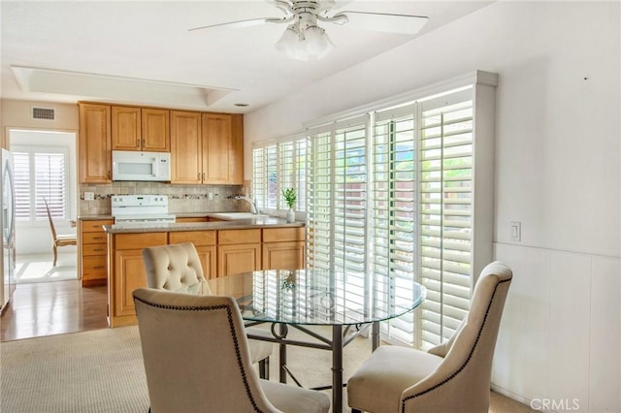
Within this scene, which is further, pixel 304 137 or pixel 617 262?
pixel 304 137

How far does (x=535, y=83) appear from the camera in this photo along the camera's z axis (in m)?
2.42

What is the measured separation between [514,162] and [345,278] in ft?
3.96

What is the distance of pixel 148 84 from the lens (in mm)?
5785

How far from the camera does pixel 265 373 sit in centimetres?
248

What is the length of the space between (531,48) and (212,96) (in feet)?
14.3

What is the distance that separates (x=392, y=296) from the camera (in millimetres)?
2285

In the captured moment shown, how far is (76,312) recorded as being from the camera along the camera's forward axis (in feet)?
14.3

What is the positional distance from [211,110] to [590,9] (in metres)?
5.14

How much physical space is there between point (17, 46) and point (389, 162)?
3.07 meters

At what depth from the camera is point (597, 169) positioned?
213 centimetres

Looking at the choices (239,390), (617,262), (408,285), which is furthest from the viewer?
(408,285)

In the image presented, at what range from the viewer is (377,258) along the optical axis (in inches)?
140

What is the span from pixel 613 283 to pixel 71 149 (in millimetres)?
8617

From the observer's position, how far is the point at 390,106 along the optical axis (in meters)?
3.28

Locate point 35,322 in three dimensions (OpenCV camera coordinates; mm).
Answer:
(-2514, 1060, 4027)

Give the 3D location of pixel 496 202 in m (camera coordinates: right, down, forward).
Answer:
(1.12, -0.03, 2.64)

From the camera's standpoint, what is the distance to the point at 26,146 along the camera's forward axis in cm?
784

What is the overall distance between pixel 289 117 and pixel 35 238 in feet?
18.8

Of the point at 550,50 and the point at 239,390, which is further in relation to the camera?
the point at 550,50

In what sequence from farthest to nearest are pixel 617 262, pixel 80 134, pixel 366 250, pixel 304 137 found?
pixel 80 134
pixel 304 137
pixel 366 250
pixel 617 262

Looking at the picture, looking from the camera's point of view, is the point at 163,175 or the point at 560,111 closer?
the point at 560,111

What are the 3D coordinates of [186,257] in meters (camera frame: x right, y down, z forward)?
(-0.76, 0.31, 2.71)
